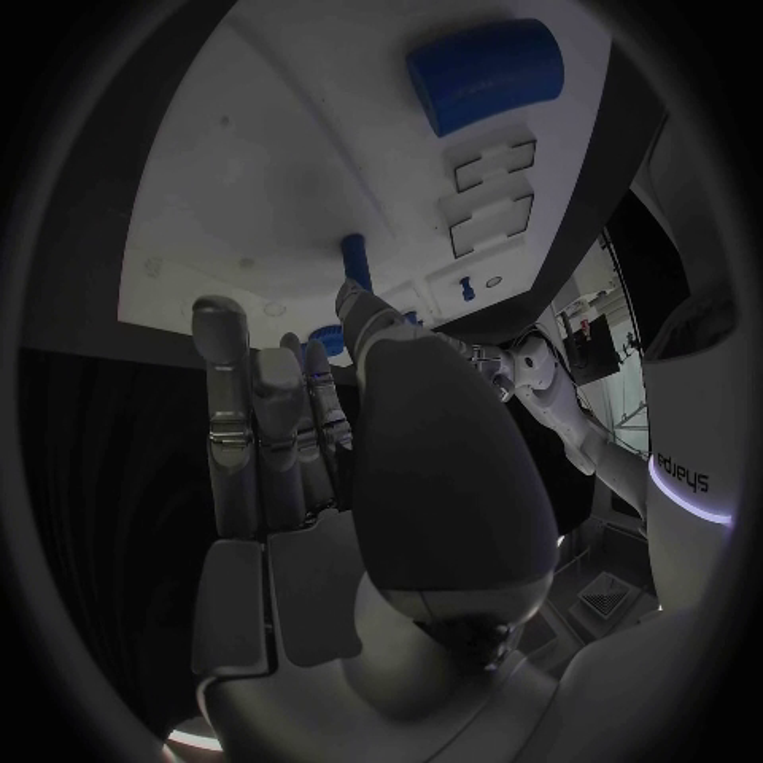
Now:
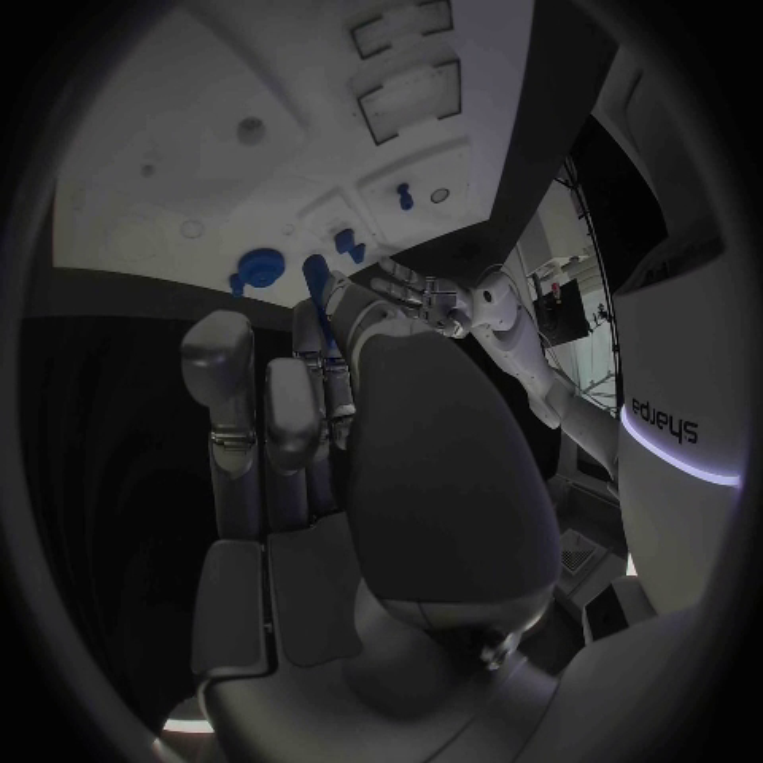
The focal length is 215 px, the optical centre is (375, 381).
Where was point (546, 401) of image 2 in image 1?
[581, 450]
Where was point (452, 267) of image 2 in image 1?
[493, 328]
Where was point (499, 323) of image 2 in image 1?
[539, 383]
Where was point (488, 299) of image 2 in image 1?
[530, 364]
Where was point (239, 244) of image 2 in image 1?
[314, 322]
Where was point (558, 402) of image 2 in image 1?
[593, 450]
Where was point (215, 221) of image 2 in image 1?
[297, 305]
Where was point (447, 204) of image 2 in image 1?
[498, 286]
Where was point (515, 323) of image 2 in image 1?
[553, 380]
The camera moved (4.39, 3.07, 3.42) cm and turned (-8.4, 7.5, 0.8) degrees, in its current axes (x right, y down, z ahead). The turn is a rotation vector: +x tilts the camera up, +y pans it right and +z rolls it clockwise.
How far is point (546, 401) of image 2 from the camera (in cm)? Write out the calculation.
Same point in image 1: (581, 450)
Lens distortion: too large to triangulate
Depth ≈ 44.4 cm
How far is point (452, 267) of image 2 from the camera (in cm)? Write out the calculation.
Same point in image 1: (493, 328)
Lens distortion: too large to triangulate
Depth ≈ 43.3 cm
